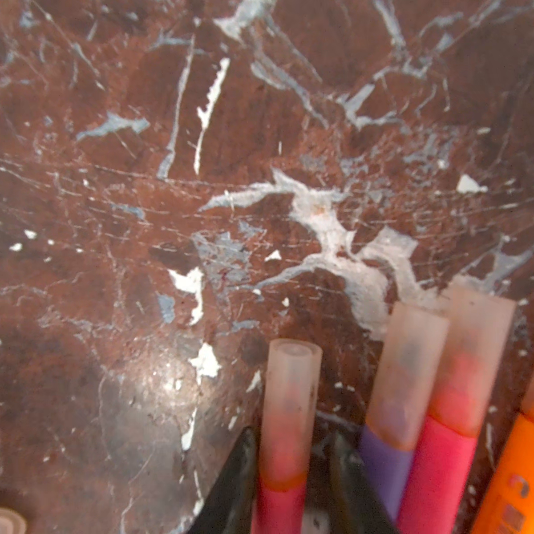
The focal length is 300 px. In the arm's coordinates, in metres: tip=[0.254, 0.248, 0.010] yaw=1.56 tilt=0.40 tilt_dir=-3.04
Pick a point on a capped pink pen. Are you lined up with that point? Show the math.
Capped pink pen: pixel (282, 499)
Going straight down, the gripper lands at: (285, 441)
Gap right in the image ≈ 0.000 m
Gap up in the image ≈ -0.010 m
Image right, in the arm's axes = (cos(yaw), sin(yaw)) = (cos(1.56), sin(1.56)) = (0.011, 1.000)
Image up, in the arm's axes = (-sin(yaw), cos(yaw)) = (-1.000, 0.011)
Move = gap right × image right + gap up × image up = 0.000 × (0.011, 1.000) + (-0.010) × (-1.000, 0.011) = (0.010, 0.000) m
Goal = tip + move = (0.254, 0.248) + (0.010, 0.000) = (0.264, 0.248) m
Length of the move = √(0.010² + 0.000²) = 0.010 m
Lined up (within 0.02 m)? 0.010 < 0.02, so yes
